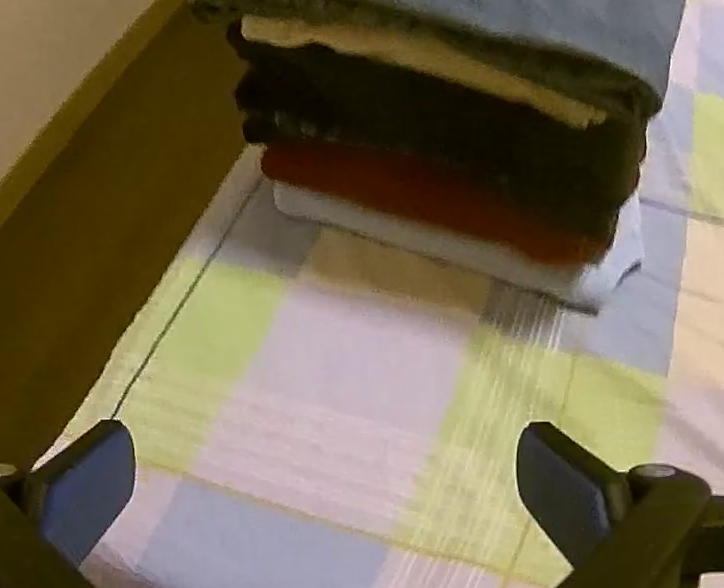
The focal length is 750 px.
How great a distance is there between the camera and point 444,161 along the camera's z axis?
1.616ft

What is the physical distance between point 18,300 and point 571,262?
1.121m

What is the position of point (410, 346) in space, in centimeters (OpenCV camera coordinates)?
(3.4, 3.7, 52.8)

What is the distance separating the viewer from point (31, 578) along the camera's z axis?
72 millimetres

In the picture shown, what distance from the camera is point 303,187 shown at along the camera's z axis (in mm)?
571

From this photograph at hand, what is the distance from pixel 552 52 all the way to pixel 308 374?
27.2 cm

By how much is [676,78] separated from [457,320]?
35.4cm

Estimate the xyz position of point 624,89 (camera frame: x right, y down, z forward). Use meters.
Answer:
(0.150, -0.115, 0.395)

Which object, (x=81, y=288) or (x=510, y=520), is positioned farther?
(x=81, y=288)

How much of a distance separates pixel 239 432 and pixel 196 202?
95.7cm

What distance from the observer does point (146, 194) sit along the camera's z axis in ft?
4.641

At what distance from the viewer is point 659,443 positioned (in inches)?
18.62

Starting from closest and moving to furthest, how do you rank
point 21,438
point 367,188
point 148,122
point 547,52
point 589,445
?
point 547,52 → point 589,445 → point 367,188 → point 21,438 → point 148,122

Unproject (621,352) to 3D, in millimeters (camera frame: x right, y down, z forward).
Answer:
(187, 43, 515)

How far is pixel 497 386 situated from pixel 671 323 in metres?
0.145

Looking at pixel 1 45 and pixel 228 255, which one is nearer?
pixel 228 255

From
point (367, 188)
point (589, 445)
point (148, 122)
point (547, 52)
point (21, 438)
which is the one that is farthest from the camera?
point (148, 122)

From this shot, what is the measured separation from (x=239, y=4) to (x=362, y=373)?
0.264 meters

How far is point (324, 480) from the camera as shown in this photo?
476 mm

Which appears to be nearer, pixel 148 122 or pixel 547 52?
pixel 547 52

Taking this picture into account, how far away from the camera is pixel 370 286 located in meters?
0.559

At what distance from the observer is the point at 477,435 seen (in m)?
0.486

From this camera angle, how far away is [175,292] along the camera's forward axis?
0.569 metres
